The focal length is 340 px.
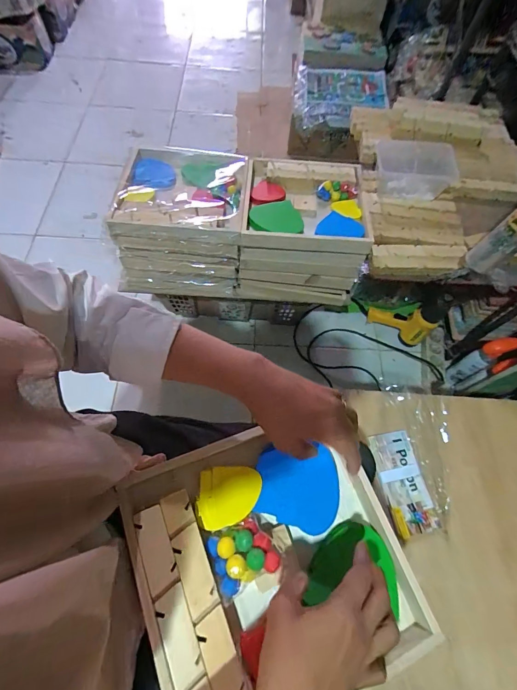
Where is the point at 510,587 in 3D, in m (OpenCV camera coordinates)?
(0.409, 0.393, 0.545)

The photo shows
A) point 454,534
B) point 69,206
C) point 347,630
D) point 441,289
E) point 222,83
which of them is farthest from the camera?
point 222,83

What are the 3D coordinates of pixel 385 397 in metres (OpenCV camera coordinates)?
(0.253, 0.105, 0.670)

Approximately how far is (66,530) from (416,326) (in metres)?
1.010

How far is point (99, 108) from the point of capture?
5.081 ft

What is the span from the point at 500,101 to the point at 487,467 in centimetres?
126.6

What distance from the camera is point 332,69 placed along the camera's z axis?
57.47 inches

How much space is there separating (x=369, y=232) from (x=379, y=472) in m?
0.478

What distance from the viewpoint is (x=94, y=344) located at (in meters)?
0.311

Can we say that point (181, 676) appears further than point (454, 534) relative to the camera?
No

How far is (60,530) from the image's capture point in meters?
0.228

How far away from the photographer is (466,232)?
74.1 cm

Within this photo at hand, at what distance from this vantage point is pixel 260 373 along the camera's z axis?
321 mm

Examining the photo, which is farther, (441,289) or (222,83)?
(222,83)

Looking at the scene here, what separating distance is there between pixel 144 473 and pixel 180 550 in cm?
8.7

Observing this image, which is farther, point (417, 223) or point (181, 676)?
point (417, 223)

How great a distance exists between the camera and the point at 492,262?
624 millimetres

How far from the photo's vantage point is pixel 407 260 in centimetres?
71.2

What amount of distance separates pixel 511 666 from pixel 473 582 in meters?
0.102

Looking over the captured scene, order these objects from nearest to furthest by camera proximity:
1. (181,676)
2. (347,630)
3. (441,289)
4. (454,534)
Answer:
(347,630)
(181,676)
(454,534)
(441,289)

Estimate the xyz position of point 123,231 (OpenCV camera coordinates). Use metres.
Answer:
(-0.278, -0.233, 0.693)

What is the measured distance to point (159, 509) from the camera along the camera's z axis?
0.357m

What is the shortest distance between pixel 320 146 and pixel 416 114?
26.77 inches
